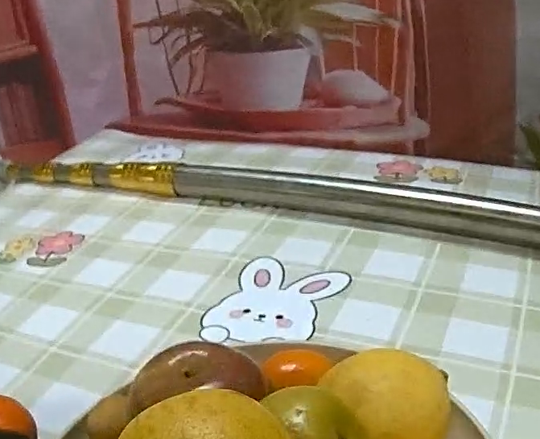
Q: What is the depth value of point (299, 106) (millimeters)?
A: The estimated depth of point (299, 106) from the camera is 795 millimeters.
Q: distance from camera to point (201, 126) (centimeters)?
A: From the lens, point (201, 126) is about 85.6 centimeters away.
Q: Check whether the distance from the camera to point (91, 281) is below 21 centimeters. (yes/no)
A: No.
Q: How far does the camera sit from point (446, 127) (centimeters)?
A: The estimated depth of point (446, 127) from the camera is 74.5 centimeters.
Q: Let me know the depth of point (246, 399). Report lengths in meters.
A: From the lens, point (246, 399) is about 0.136 meters away.
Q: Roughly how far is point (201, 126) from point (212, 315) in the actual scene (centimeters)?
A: Point (201, 126) and point (212, 315) are 53.0 centimeters apart.
